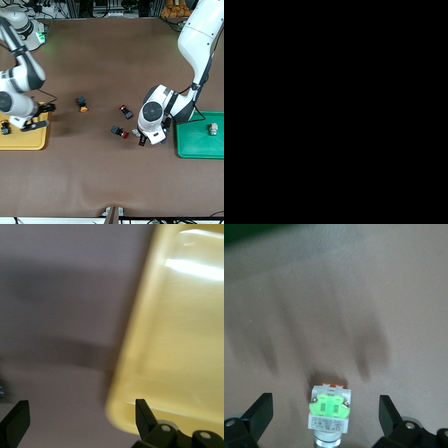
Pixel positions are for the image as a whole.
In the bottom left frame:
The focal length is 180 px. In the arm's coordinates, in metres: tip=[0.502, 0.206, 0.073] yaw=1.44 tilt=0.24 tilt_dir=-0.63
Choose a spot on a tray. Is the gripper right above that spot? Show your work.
Tray: at (186, 341)
Where the gripper would land: (92, 363)
Gap right in the image ~ 0.114 m
Gap up in the image ~ 0.034 m
Image right, in the arm's axes = (cos(yaw), sin(yaw)) = (cos(1.44), sin(1.44)) = (0.130, 0.991)
Image up, in the arm's axes = (-sin(yaw), cos(yaw)) = (-0.991, 0.130)
Move = gap right * image right + gap up * image up = 0.114 * (0.130, 0.991) + 0.034 * (-0.991, 0.130) = (-0.019, 0.117) m
Goal = tip + move = (0.502, 0.206) + (-0.019, 0.117) = (0.483, 0.323) m
Distance to move = sqrt((-0.019)**2 + 0.117**2) = 0.119 m
Lined up (within 0.02 m)? 0.119 >= 0.02, so no
